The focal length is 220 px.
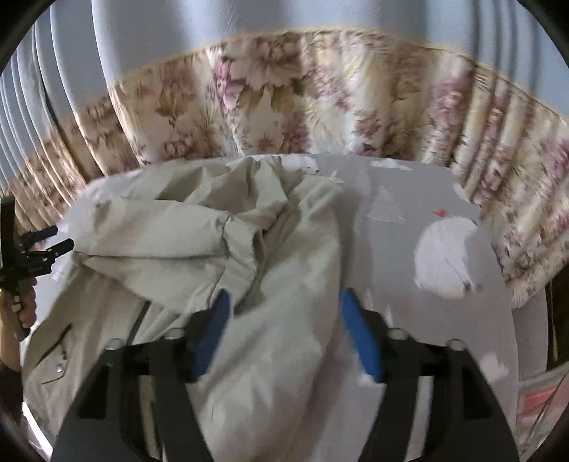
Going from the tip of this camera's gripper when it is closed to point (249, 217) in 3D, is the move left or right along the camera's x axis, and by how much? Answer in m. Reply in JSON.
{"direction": "left", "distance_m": 0.037}

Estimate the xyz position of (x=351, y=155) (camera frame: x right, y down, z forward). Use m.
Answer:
(0.123, -0.145, 0.376)

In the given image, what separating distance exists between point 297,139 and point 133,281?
1.473ft

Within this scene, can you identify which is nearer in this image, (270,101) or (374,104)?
(374,104)

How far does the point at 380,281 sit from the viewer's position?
0.215 metres

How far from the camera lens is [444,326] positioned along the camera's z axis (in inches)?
6.61

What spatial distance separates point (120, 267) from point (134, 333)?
92 mm

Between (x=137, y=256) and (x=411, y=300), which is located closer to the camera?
(x=411, y=300)

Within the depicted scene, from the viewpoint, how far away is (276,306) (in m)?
0.163

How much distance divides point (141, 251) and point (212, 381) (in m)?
0.171

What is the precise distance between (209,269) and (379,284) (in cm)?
17.9

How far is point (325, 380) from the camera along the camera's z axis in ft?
0.519

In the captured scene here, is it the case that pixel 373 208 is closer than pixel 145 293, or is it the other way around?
pixel 145 293

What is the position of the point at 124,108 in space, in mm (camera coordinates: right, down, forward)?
(-365, -284, 335)

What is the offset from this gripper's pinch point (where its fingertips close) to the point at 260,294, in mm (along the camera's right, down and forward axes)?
(-22, 15, 51)

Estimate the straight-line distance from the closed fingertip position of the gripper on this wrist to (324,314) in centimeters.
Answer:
5.1

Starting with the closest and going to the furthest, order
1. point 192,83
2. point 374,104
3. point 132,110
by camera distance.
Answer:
point 374,104 → point 132,110 → point 192,83

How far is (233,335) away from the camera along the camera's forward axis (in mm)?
153

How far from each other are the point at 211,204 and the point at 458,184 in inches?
16.35

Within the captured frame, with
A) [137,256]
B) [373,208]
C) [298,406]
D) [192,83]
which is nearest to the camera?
[298,406]

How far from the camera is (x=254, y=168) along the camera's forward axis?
0.301 metres

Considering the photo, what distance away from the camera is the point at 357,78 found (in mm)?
289

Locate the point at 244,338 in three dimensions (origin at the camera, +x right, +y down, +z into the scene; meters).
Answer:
(-0.031, 0.080, 0.151)

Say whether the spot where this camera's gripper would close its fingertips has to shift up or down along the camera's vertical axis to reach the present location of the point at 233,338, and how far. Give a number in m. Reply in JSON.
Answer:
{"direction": "down", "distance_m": 0.044}

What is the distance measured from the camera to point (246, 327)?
0.509 feet

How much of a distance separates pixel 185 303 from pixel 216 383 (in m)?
0.082

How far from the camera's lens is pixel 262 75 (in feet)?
1.127
